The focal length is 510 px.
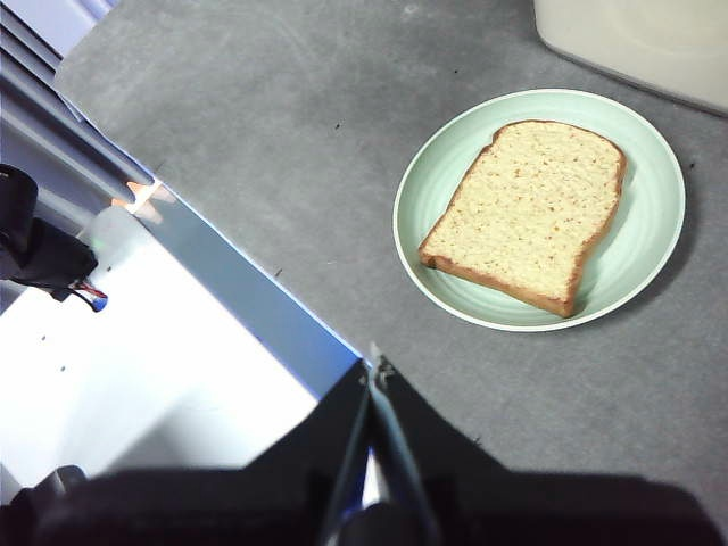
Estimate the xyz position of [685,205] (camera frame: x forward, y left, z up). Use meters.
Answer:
(0.327, -0.198, 0.042)

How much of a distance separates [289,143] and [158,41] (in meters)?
0.295

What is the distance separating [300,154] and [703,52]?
0.329 meters

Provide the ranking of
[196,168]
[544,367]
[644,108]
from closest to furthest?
[544,367] → [644,108] → [196,168]

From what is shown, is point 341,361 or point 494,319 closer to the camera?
point 494,319

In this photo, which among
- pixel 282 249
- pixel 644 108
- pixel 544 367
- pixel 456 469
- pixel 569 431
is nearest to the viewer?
pixel 456 469

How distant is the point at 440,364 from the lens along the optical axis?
368mm

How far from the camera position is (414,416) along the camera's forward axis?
0.097m

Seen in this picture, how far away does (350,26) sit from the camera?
54.6cm

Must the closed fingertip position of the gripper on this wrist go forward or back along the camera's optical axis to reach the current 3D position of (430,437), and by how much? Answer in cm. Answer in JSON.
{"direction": "back", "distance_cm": 4.5}

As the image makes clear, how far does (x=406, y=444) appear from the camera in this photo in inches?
3.41

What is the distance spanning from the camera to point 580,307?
13.64 inches

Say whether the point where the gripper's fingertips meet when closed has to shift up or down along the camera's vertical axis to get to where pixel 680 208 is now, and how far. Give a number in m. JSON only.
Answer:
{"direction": "up", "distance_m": 0.066}

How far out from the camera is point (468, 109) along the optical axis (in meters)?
0.449

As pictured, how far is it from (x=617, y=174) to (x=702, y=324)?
0.113 m

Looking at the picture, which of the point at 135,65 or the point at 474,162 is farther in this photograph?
the point at 135,65

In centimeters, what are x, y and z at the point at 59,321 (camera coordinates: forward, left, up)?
(50.8, 30.9, -4.9)

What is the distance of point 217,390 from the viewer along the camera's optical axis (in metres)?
0.420

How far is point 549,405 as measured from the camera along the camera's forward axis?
33.3 centimetres

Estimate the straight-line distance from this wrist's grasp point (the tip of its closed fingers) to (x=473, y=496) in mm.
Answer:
80

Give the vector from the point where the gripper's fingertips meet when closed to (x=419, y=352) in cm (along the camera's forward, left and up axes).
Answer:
(24.3, -3.4, -3.4)

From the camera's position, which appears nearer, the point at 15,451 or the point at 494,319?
the point at 494,319

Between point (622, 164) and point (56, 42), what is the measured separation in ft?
4.517

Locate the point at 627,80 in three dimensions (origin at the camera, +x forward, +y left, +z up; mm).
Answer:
(397, -196, 148)

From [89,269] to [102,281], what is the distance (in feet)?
0.060

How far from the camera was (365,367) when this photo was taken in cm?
12.1

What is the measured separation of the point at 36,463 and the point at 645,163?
0.550m
